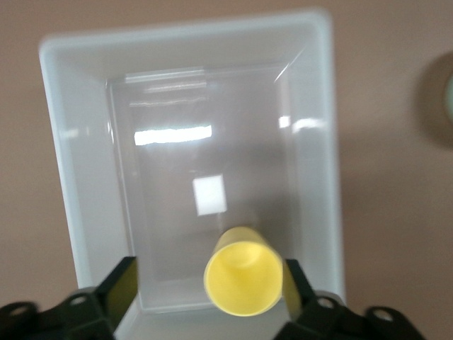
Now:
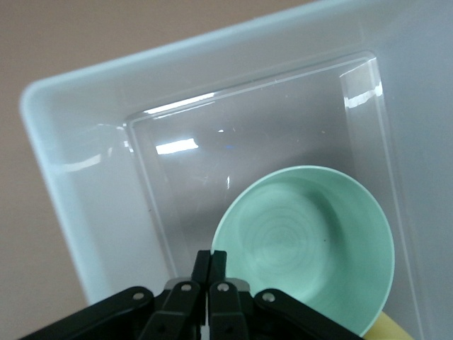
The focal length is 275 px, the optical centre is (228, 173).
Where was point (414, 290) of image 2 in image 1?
[297, 238]
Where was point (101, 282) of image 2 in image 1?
[70, 174]
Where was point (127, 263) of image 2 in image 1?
[90, 174]
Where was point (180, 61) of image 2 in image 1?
[142, 43]
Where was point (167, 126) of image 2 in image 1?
[136, 91]
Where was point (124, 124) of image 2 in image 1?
[106, 84]
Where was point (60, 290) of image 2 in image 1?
[36, 202]
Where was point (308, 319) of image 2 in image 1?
on the gripper
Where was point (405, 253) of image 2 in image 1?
[293, 211]
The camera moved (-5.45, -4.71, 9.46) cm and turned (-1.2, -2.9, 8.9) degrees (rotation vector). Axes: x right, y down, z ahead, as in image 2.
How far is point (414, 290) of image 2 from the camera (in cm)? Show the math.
In image 1: (297, 238)
Lens distortion: small
Without the rotation = (297, 238) rotated by (1.2, 2.9, -8.9) degrees = (321, 220)
Parallax in x = 321 - 414 = -93 px
Pixels from centre = 321 - 228 = 93 px
Depth = (focal length * move right - pixels from centre * move ahead) / parallax = (275 * (-5.45) - 93 * 9.46) / (-93) = (-1498.75 - 879.78) / (-93) = -2378.53 / (-93) = 25.6 cm
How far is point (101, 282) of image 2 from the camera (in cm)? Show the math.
In image 1: (70, 174)
Lens distortion: small
Without the rotation = (70, 174) rotated by (1.2, 2.9, -8.9) degrees = (90, 191)
Parallax in y = 191 - 282 = -91 px
Pixels from centre = 191 - 173 = 18 px
Depth = (focal length * move down - pixels from centre * move ahead) / parallax = (275 * (-4.71) - 18 * 9.46) / (-91) = (-1295.25 - 170.28) / (-91) = -1465.53 / (-91) = 16.1 cm
